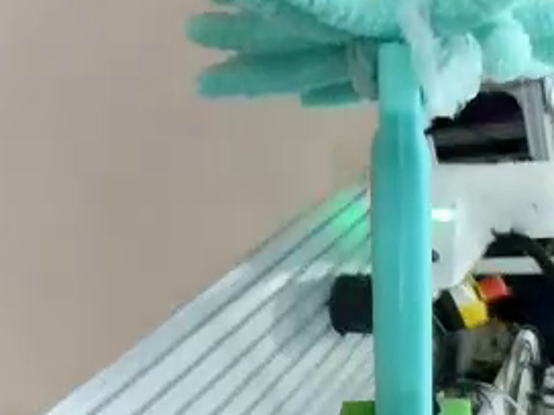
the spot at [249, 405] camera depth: 75.3 centimeters
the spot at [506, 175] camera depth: 100.2 centimeters
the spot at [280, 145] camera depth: 57.4 centimeters
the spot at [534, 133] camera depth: 206.1 centimeters
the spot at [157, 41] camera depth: 46.0 centimeters
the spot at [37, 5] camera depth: 37.9 centimeters
